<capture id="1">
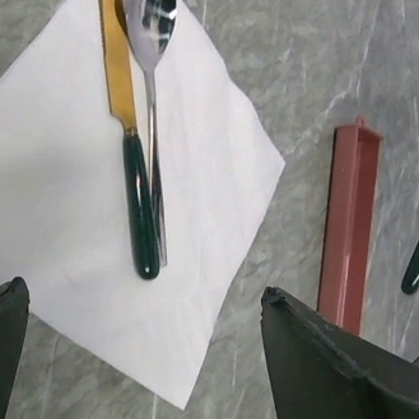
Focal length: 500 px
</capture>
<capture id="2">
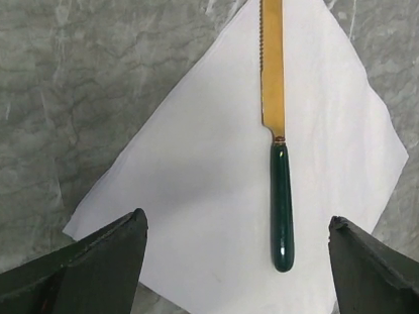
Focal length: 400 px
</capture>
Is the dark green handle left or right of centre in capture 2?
right

